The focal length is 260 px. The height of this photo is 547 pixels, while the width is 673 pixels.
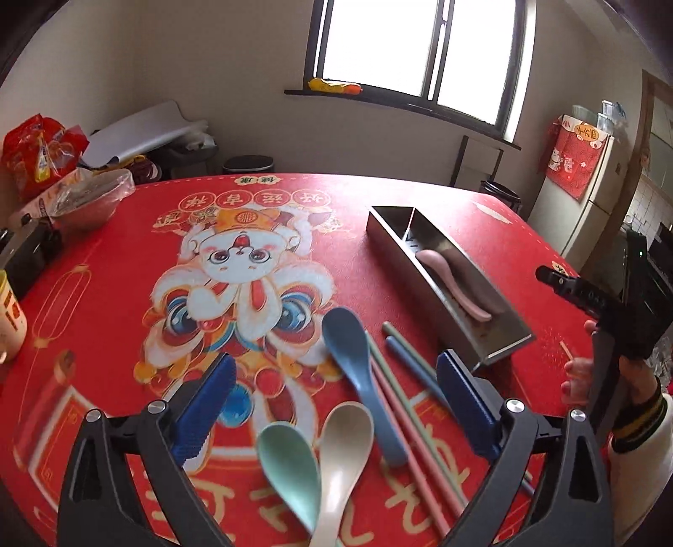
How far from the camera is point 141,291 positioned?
0.802 feet

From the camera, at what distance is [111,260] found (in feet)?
0.90

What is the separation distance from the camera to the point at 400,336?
24.3 centimetres

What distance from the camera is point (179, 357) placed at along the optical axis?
0.648 feet

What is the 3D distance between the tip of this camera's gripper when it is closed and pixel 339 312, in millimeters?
108

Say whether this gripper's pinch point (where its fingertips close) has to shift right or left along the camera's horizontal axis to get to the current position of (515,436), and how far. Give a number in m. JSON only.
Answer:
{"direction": "right", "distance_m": 0.051}

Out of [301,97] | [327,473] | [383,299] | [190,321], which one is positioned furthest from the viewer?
[301,97]

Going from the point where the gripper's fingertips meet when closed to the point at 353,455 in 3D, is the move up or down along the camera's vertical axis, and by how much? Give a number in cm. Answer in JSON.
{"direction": "down", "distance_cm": 8.3}

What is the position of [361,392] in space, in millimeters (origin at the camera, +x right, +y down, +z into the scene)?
(21, 86, 186)

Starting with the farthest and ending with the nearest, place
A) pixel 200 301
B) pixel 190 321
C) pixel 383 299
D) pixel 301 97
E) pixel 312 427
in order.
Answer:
pixel 301 97
pixel 383 299
pixel 200 301
pixel 190 321
pixel 312 427

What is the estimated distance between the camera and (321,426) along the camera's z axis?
17.5 centimetres

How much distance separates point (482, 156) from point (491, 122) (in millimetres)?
341

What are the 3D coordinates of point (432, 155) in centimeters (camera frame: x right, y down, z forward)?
(56.3, -71.6, 129.9)

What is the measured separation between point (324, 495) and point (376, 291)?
22.1 cm

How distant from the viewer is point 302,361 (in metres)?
0.22

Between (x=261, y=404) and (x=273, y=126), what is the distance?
4.018 ft

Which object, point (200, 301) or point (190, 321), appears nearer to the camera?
point (190, 321)

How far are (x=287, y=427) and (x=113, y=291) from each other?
0.27 m

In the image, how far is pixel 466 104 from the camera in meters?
1.22

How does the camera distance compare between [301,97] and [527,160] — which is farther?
[527,160]

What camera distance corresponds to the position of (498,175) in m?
1.44

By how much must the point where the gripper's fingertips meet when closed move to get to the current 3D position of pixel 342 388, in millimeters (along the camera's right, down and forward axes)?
(7, 55, 72)

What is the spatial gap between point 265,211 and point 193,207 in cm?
14.0

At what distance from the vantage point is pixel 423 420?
18.4 cm

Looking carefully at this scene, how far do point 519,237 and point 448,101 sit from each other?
1249 mm

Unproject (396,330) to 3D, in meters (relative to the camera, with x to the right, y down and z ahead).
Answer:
(0.061, 0.050, 0.248)
